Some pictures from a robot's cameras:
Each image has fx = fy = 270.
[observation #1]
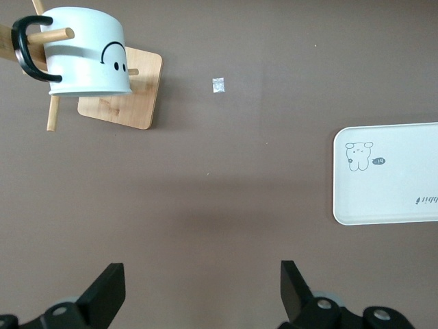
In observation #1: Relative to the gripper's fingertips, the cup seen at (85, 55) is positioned 14 cm left, 17 cm up and 14 cm forward.
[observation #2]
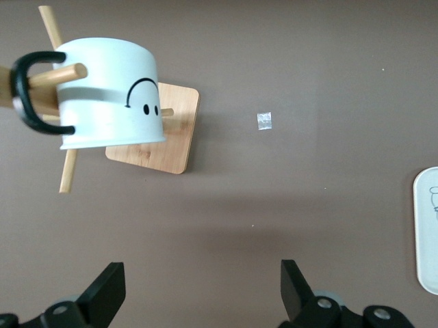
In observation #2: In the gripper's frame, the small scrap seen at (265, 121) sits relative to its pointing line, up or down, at 12 cm up.
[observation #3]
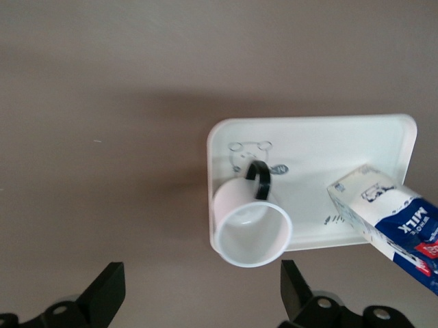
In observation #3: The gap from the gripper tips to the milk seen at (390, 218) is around 25 cm.
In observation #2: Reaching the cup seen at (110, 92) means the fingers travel 8 cm left, 12 cm up and 6 cm forward.
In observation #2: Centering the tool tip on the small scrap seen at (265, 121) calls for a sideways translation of 9 cm right.
